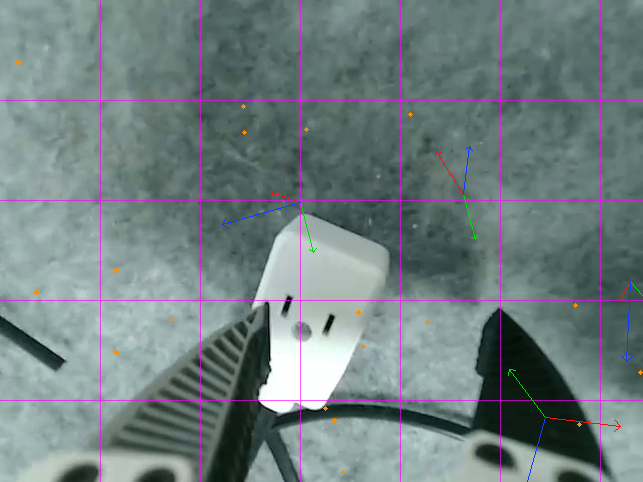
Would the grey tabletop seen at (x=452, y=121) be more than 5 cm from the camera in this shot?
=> Yes
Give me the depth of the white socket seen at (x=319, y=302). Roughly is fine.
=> 12 cm
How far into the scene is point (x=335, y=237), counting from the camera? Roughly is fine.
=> 12 cm
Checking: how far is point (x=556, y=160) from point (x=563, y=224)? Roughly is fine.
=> 2 cm
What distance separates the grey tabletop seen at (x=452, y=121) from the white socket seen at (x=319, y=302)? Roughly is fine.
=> 6 cm
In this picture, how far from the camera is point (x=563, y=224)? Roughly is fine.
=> 12 cm
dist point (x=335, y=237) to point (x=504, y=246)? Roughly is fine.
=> 5 cm
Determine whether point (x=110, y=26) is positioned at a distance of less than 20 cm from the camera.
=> Yes
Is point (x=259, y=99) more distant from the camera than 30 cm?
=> No
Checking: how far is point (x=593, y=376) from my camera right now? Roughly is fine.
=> 14 cm
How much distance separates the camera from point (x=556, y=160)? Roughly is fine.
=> 12 cm
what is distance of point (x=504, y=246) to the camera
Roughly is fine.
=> 13 cm
